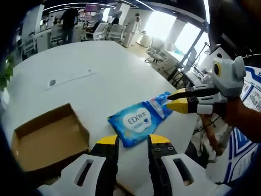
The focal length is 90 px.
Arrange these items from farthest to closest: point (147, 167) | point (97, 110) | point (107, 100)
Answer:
point (107, 100), point (97, 110), point (147, 167)

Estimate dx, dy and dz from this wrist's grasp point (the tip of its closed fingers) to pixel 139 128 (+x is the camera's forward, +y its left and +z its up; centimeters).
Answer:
(13.3, -2.1, -4.8)

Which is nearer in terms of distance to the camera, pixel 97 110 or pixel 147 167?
pixel 147 167

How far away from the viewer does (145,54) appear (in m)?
3.25

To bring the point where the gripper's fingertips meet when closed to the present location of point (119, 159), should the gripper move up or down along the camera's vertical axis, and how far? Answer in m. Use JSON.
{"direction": "down", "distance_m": 0.132}

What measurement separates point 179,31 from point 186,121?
4.68m

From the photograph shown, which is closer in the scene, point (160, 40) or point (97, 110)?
point (97, 110)

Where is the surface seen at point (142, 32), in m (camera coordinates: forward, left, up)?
(3.438, -0.414, 3.253)

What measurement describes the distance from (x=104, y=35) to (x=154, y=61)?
1.89 meters

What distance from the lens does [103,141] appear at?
0.263 feet

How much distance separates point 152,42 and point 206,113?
259.8 centimetres

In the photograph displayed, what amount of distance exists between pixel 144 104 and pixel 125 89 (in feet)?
0.42

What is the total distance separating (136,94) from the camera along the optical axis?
40.5 centimetres

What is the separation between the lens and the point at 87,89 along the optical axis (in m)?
0.33

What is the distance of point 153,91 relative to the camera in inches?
18.65

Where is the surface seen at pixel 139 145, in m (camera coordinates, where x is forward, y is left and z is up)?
(0.253, -0.018, -0.161)

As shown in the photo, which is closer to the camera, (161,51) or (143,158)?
(143,158)

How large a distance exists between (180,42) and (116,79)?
14.791 feet

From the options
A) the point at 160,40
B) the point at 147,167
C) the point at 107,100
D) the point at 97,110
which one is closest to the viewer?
the point at 147,167

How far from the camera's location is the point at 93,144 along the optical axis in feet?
0.68

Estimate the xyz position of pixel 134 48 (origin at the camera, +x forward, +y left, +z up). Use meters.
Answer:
(3.347, -0.021, 2.130)

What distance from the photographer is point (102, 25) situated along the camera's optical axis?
1658 mm

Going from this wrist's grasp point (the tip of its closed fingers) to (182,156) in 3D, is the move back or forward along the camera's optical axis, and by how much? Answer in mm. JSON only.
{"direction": "back", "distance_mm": 72}

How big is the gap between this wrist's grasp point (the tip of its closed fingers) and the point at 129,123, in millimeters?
135

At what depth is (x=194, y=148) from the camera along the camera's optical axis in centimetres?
51.3

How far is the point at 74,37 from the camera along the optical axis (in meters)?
1.67

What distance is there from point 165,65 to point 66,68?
2582 millimetres
